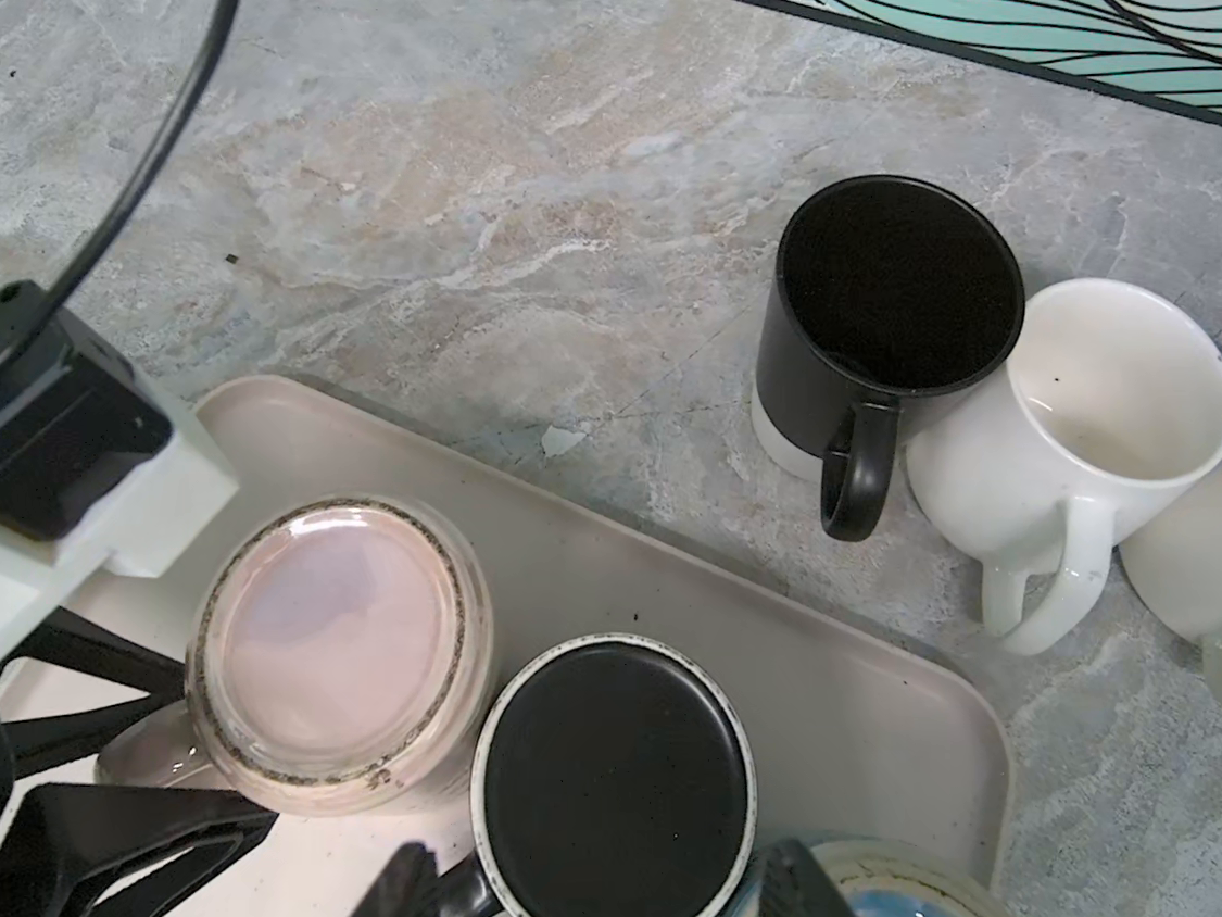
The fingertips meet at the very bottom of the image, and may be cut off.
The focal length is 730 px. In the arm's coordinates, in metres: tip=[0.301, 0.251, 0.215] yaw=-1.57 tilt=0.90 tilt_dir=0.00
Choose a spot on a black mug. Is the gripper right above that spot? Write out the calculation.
Black mug: pixel (896, 303)
Where the gripper would land: (589, 860)
Offset right in the image ≈ 0.133 m
Offset up in the image ≈ 0.203 m
Image right, in the arm's axes = (cos(yaw), sin(yaw)) = (cos(-1.57), sin(-1.57)) = (0.001, -1.000)
Image up, in the arm's axes = (-sin(yaw), cos(yaw)) = (1.000, 0.001)
Move = offset right · image right + offset up · image up = 0.133 · (0.001, -1.000) + 0.203 · (1.000, 0.001) = (0.203, -0.133) m
New position = tip + move = (0.301, 0.251) + (0.203, -0.133) = (0.504, 0.118) m
Length of the move = √(0.203² + (-0.133)²) = 0.243 m
Lined up (within 0.02 m)? 0.243 ≥ 0.02, so no
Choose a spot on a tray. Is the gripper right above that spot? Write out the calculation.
Tray: pixel (874, 733)
Where the gripper would land: (589, 860)
Offset right in the image ≈ 0.118 m
Offset up in the image ≈ 0.043 m
Image right, in the arm's axes = (cos(yaw), sin(yaw)) = (cos(-1.57), sin(-1.57)) = (0.001, -1.000)
Image up, in the arm's axes = (-sin(yaw), cos(yaw)) = (1.000, 0.001)
Move = offset right · image right + offset up · image up = 0.118 · (0.001, -1.000) + 0.043 · (1.000, 0.001) = (0.043, -0.118) m
New position = tip + move = (0.301, 0.251) + (0.043, -0.118) = (0.344, 0.133) m
Length of the move = √(0.043² + (-0.118)²) = 0.126 m
Lined up (within 0.02 m)? 0.126 ≥ 0.02, so no
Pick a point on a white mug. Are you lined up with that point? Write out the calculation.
White mug: pixel (1135, 362)
Where the gripper would land: (589, 860)
Offset right in the image ≈ 0.220 m
Offset up in the image ≈ 0.170 m
Image right, in the arm's axes = (cos(yaw), sin(yaw)) = (cos(-1.57), sin(-1.57)) = (0.001, -1.000)
Image up, in the arm's axes = (-sin(yaw), cos(yaw)) = (1.000, 0.001)
Move = offset right · image right + offset up · image up = 0.220 · (0.001, -1.000) + 0.170 · (1.000, 0.001) = (0.170, -0.220) m
New position = tip + move = (0.301, 0.251) + (0.170, -0.220) = (0.471, 0.031) m
Length of the move = √(0.170² + (-0.220)²) = 0.278 m
Lined up (within 0.02 m)? 0.278 ≥ 0.02, so no
